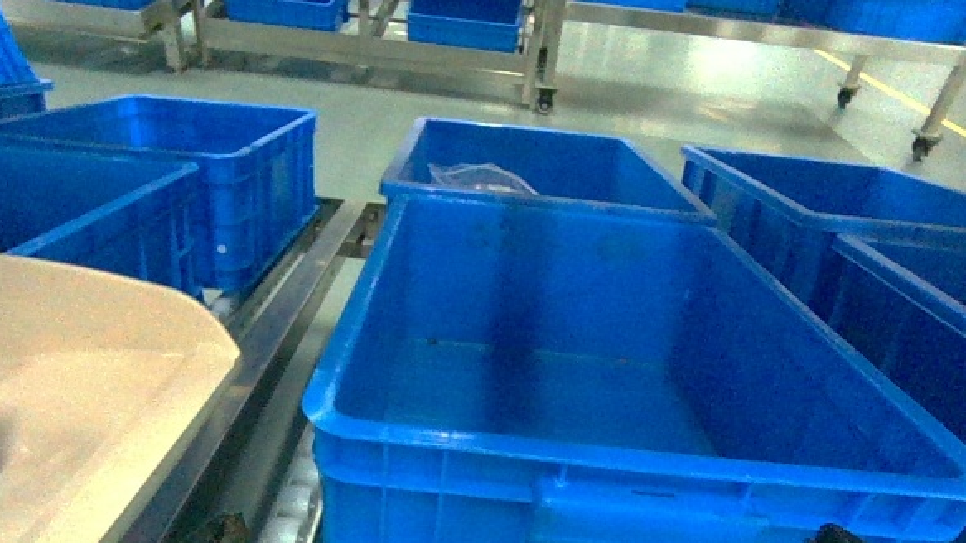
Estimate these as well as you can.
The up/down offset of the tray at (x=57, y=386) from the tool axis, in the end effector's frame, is 0.08 m down.
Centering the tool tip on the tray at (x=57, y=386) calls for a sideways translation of 0.18 m to the left.
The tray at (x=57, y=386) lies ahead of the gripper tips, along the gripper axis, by 0.17 m.
